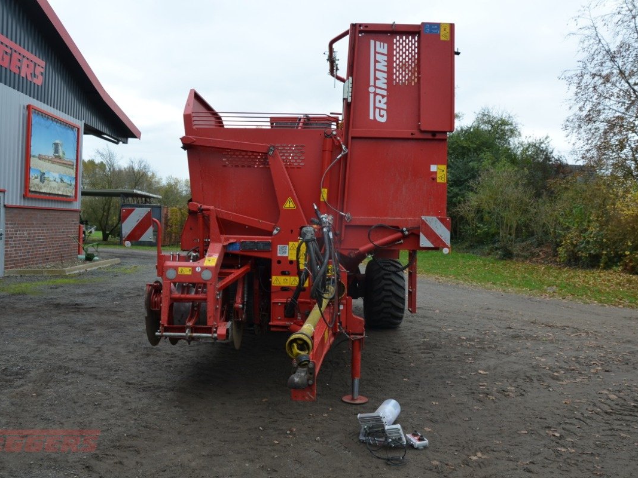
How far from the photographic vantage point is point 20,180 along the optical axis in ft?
48.1

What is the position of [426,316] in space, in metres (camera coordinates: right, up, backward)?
(1.81, -1.31, -10.00)

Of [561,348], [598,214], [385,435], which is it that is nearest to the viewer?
[385,435]

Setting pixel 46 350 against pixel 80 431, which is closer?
pixel 80 431

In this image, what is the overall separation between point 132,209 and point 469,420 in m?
3.71

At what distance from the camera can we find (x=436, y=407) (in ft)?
16.9

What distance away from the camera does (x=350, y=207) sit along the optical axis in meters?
5.82

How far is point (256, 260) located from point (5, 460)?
286 cm

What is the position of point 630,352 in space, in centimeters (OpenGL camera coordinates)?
(402, -147, -760)

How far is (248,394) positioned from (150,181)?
36.2 m

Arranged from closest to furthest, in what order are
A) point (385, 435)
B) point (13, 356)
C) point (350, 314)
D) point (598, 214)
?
1. point (385, 435)
2. point (350, 314)
3. point (13, 356)
4. point (598, 214)

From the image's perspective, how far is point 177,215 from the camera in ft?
94.7

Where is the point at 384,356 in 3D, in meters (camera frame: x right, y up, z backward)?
(0.77, -1.38, -6.96)

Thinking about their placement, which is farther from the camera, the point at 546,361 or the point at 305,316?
the point at 546,361

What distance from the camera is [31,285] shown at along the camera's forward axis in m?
12.7

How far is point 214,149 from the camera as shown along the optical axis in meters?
5.86

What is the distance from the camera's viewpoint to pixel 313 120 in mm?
6090

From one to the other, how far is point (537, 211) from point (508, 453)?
68.9ft

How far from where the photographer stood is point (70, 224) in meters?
17.6

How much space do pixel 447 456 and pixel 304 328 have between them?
134cm

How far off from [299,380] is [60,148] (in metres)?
14.8

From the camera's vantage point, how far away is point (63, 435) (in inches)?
167

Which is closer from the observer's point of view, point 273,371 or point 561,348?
point 273,371
